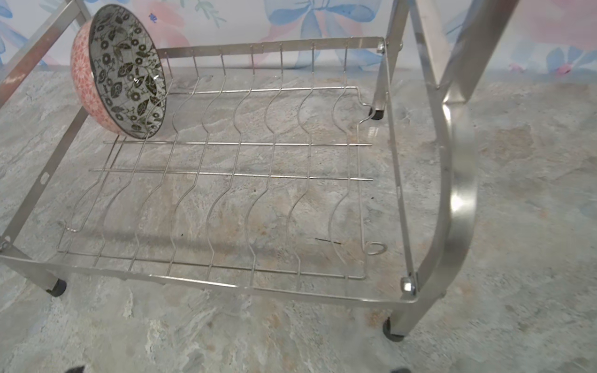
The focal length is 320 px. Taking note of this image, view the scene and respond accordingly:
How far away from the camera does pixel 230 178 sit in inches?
13.62

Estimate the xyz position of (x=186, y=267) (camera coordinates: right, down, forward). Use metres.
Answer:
(-0.109, 0.073, 0.285)

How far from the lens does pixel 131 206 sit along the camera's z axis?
12.72 inches

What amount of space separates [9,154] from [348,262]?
46.3 cm

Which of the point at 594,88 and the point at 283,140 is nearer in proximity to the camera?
the point at 283,140

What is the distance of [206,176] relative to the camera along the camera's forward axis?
0.347 m

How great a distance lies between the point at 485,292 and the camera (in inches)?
11.02

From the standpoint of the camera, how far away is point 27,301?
10.21 inches

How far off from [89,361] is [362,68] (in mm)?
460

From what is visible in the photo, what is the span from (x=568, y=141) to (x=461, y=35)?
0.920ft

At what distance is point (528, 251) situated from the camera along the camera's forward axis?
30.2 cm

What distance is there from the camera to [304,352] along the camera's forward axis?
0.247 m

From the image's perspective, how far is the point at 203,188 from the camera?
0.338 metres

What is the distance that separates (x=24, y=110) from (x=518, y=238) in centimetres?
64.0

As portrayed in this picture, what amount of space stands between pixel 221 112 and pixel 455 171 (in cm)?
31.4

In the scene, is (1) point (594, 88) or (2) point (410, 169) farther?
(1) point (594, 88)

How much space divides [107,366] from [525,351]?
1.050ft

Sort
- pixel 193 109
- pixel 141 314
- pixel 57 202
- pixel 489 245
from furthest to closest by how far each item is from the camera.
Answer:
pixel 193 109 > pixel 57 202 > pixel 489 245 > pixel 141 314

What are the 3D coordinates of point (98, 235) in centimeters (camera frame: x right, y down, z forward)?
(-21.5, 4.9, 30.2)

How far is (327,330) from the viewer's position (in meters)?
0.258

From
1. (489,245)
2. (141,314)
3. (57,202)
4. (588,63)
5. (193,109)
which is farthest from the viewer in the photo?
(588,63)

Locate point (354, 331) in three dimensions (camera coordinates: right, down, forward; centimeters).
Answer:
(4.1, 10.9, 25.8)

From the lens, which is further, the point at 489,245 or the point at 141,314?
the point at 489,245
